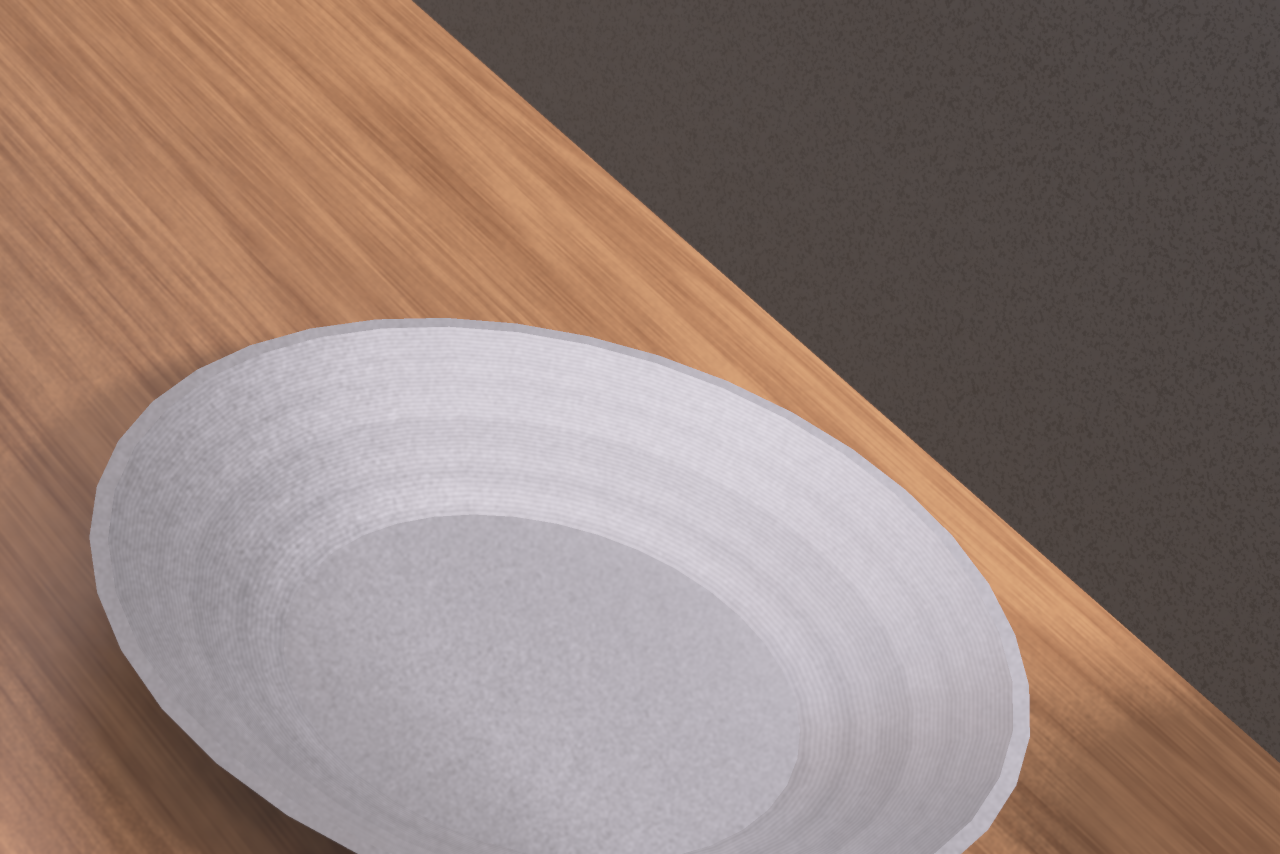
Query: Compute the depth of the plate at (551, 604) in camera coordinates.
[A] 9.7 inches
[B] 4.5 inches
[C] 20.7 inches
[D] 2.1 inches
Result: C
Query: Could you estimate how far pixel (973, 750) is from the camera?
[A] 36.8 inches
[B] 10.3 inches
[C] 19.5 inches
Result: C
Query: Measure how far pixel (1046, 97) and the plate at (551, 604) are from each other.
[A] 8.9 inches
[B] 2.3 inches
[C] 4.6 inches
[D] 17.4 inches
Result: D
Query: Estimate, in the real 3D scene, the distance from pixel (903, 327) to pixel (781, 814).
[A] 32.6 inches
[B] 20.2 inches
Result: B
Query: how far apart pixel (674, 663) and pixel (386, 413)
[A] 2.9 inches
[B] 1.7 inches
Result: A
Query: Estimate the distance from the camera to pixel (386, 413).
[A] 54.5 inches
[B] 13.4 inches
[C] 34.2 inches
[D] 21.4 inches
Result: D
Query: How far does pixel (104, 389) sit from pixel (973, 750)?
[A] 13.4 inches
[B] 25.4 inches
[C] 48.3 inches
[D] 7.0 inches
Result: D
